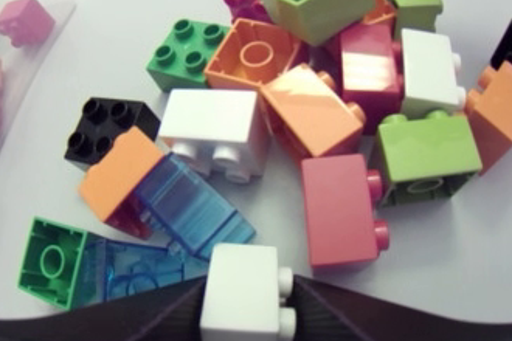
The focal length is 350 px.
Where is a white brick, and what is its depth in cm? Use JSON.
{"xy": [239, 316], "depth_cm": 8.7}
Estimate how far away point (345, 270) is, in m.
0.118
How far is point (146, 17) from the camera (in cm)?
18.4
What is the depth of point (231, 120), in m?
0.112
